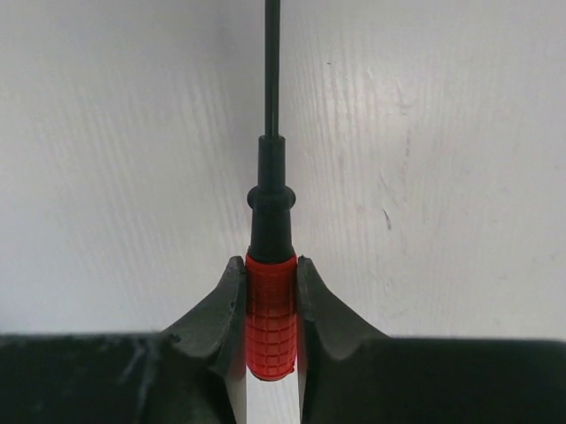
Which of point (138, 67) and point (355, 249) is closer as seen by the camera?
point (138, 67)

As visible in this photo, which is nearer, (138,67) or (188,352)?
(188,352)

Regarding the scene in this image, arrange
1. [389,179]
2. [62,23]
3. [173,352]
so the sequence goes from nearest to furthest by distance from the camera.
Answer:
[173,352] < [62,23] < [389,179]

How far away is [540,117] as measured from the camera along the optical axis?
0.19 metres

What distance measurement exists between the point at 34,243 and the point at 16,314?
57 millimetres

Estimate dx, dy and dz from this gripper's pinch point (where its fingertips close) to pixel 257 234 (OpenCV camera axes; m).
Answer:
(-0.005, -0.012, -0.022)

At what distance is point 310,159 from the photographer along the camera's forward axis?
193mm

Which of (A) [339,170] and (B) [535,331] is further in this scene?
(B) [535,331]

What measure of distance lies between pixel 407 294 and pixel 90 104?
0.664 feet

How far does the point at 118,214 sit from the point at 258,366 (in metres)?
0.12

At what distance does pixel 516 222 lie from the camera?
215mm

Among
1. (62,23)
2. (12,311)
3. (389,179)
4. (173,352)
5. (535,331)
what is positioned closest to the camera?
(173,352)

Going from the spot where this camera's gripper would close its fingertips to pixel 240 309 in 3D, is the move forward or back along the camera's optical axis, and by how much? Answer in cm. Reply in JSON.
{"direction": "back", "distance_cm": 6.0}

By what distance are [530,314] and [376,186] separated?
143 millimetres

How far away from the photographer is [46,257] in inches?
8.34

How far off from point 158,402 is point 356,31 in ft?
0.56

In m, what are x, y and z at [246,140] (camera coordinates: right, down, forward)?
(-0.018, -0.035, 0.188)

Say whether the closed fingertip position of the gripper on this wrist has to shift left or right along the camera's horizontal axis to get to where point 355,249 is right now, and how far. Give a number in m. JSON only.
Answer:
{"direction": "right", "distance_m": 0.045}

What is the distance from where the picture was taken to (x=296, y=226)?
0.21 m

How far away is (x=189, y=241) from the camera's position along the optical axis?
21.1 cm

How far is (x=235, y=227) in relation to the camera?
208mm

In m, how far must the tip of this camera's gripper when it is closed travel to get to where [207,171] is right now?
0.07

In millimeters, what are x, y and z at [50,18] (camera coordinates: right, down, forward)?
(-99, -83, 161)

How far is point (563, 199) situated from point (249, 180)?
0.17 m

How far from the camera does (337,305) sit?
0.09 meters

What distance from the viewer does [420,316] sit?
0.795 ft

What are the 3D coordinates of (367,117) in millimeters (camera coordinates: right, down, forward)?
(41, -46, 185)
